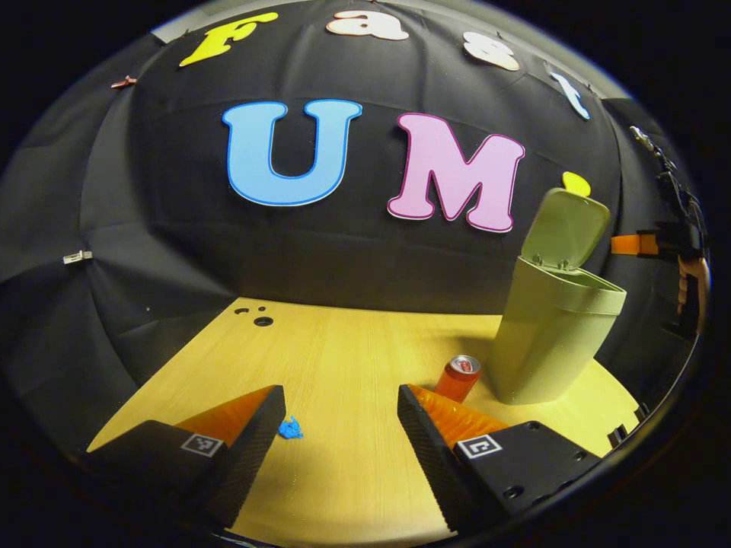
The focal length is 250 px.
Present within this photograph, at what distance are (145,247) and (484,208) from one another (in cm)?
94.9

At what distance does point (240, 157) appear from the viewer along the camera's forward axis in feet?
1.51

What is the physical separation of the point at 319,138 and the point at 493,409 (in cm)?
73.9

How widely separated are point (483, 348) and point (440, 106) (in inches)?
28.19

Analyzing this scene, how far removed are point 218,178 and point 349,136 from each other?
0.34 metres

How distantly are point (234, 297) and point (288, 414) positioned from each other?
0.49 metres

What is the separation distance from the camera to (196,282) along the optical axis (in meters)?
0.60

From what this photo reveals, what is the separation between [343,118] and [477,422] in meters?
0.62

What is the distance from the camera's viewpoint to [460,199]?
560mm

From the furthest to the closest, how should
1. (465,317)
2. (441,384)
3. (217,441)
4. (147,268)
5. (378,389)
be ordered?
1. (465,317)
2. (147,268)
3. (378,389)
4. (441,384)
5. (217,441)

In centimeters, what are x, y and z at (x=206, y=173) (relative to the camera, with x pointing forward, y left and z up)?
(46.8, 38.8, 29.6)

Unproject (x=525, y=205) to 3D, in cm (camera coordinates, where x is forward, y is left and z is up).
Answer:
(56.1, -46.2, 22.0)

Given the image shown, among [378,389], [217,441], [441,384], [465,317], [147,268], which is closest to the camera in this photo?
[217,441]

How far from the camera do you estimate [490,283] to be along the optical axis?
2.190ft

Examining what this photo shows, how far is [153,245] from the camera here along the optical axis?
0.50 m

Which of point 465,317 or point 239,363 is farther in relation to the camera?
point 465,317

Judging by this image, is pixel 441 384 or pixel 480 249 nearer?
pixel 441 384

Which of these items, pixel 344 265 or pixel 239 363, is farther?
pixel 344 265

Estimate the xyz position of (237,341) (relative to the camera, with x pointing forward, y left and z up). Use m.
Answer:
(0.490, 0.293, -0.178)

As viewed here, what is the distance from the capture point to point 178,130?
1.279ft

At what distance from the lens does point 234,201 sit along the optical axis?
1.699 ft

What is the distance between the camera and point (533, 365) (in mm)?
331

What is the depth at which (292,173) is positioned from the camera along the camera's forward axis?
503mm
